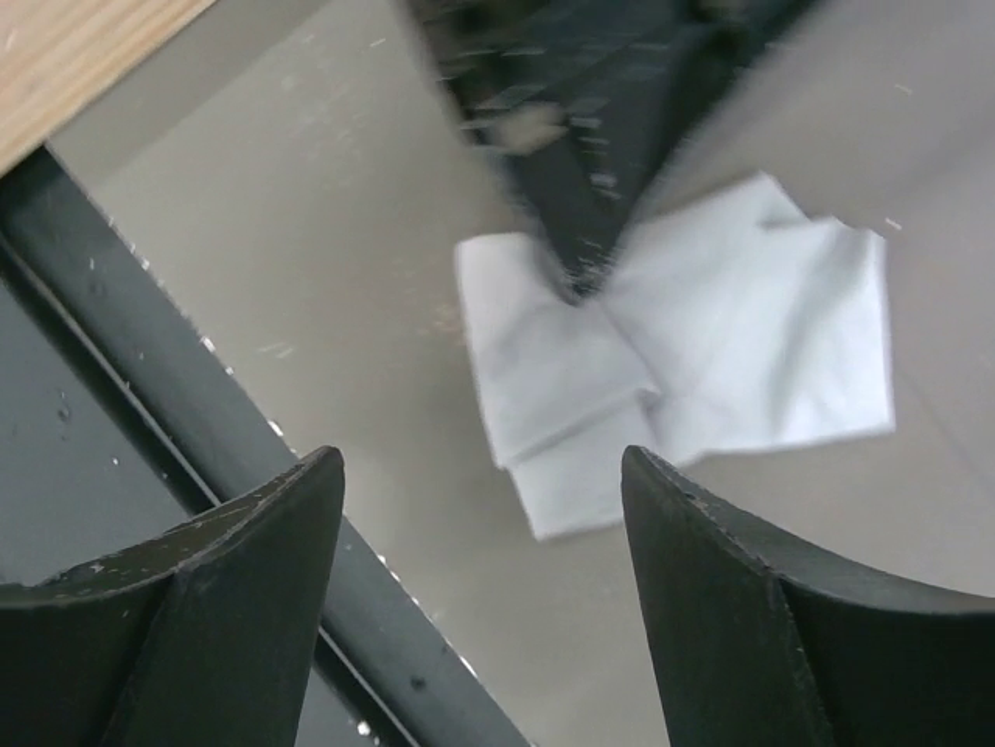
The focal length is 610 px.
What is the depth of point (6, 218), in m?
0.21
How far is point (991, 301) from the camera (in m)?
0.21
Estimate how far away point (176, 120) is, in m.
0.20
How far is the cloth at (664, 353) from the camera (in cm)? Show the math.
Real span ≈ 14.3 cm
Edge pixels: (479, 395), (887, 304)
Apparent span = √((887 - 479)² + (395 - 304)²) = 418 px
Depth = focal length · real span / apparent span = 610 · 14.3 / 418 = 20.9 cm
